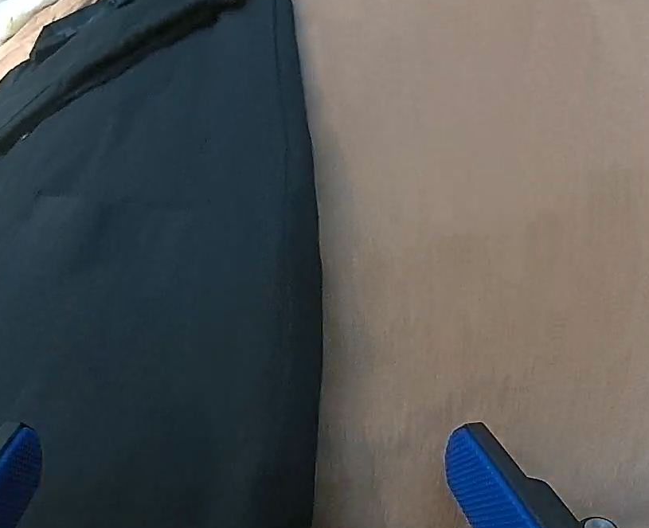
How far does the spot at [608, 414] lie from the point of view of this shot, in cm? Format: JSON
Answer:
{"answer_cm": 14.1}
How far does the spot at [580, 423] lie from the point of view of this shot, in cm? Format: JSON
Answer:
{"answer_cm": 14.3}
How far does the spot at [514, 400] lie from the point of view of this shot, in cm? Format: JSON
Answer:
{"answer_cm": 15.5}
